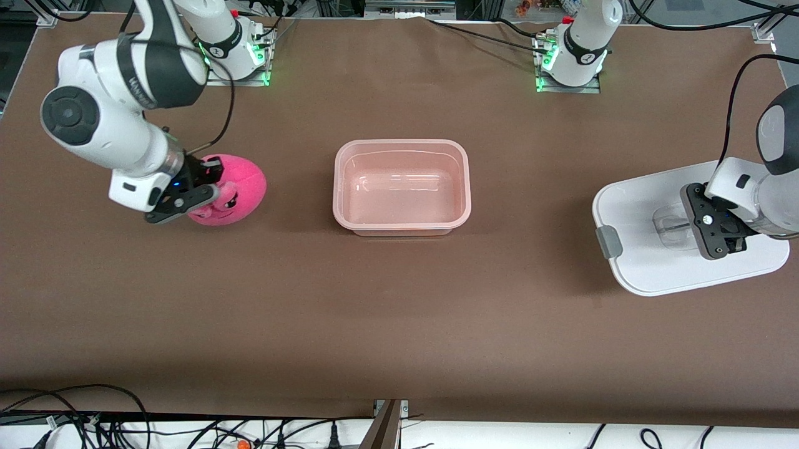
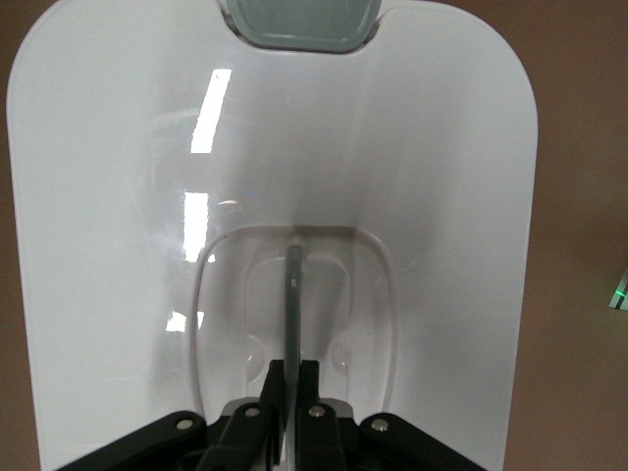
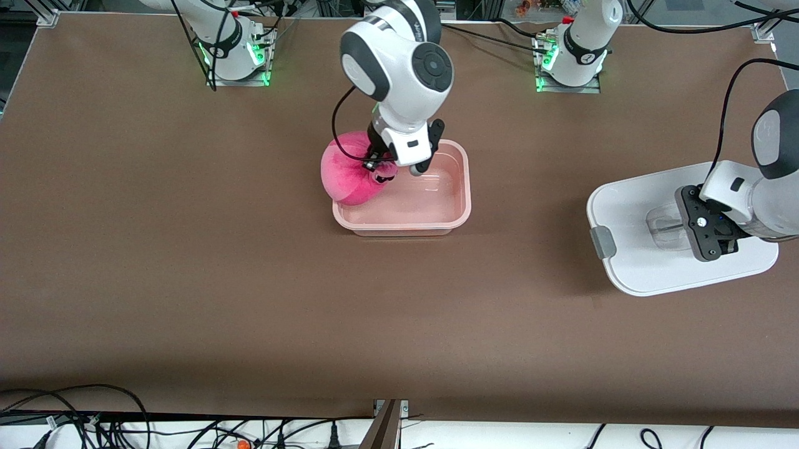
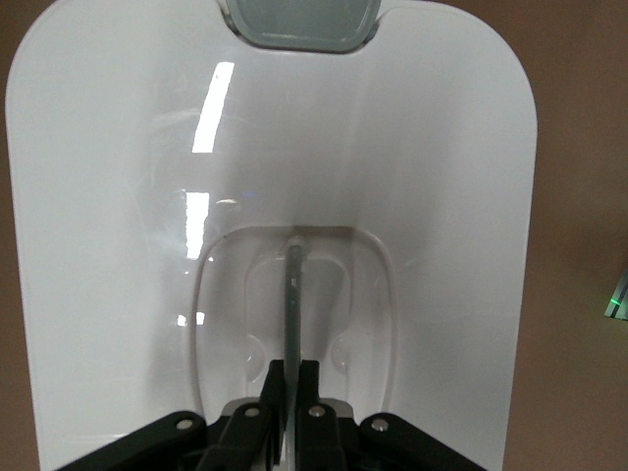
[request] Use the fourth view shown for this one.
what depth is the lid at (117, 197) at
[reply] It's roughly 8 inches from the lens.
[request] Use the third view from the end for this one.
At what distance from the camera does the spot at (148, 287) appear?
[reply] The depth is 8 inches.
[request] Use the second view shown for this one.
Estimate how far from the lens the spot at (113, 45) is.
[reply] That's 7 inches.
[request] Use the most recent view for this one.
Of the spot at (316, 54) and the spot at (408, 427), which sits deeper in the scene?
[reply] It's the spot at (316, 54).
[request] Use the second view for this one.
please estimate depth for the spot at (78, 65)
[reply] 7 inches or so.
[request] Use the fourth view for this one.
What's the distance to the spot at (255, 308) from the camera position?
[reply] Close to 8 inches.
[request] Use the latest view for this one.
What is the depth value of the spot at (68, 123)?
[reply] The camera is 7 inches from the spot at (68, 123).
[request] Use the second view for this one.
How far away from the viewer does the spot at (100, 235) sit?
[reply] Its depth is about 8 inches.
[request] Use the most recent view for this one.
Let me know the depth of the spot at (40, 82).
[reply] Depth: 7 inches.
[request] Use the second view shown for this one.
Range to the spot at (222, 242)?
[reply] Looks like 8 inches.
